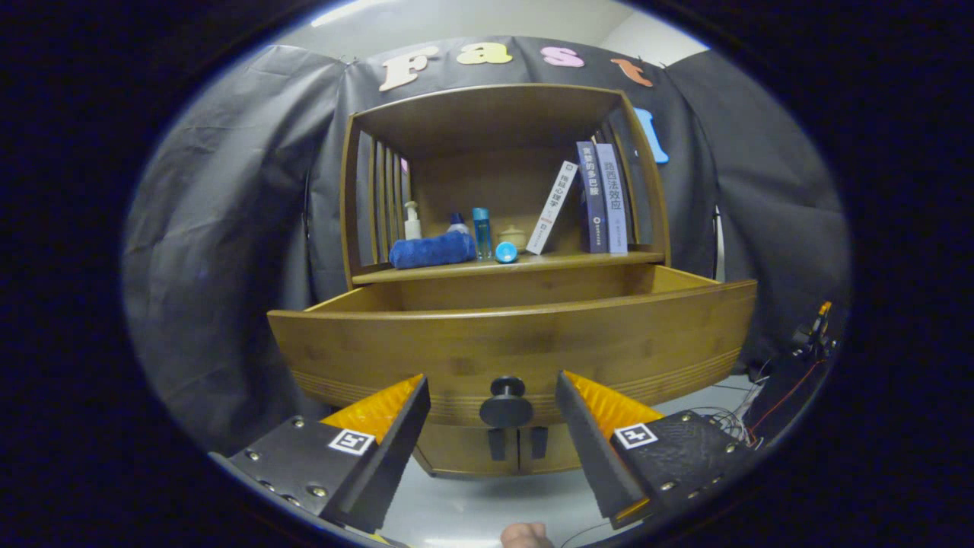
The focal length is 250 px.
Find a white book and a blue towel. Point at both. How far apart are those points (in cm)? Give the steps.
White book: pixel (566, 176), depth ≈ 49.0 cm
Blue towel: pixel (451, 248), depth ≈ 48.2 cm
Offset in the image plane ≈ 31.3 cm
Depth offset = 49.0 - 48.2 = 0.8 cm
Total distance = √(offset in the image plane² + depth offset²) = √(31.3² + 0.8²) = 31.3 cm
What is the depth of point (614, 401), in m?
0.100
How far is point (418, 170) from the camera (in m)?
0.685
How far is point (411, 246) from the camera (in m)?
0.456
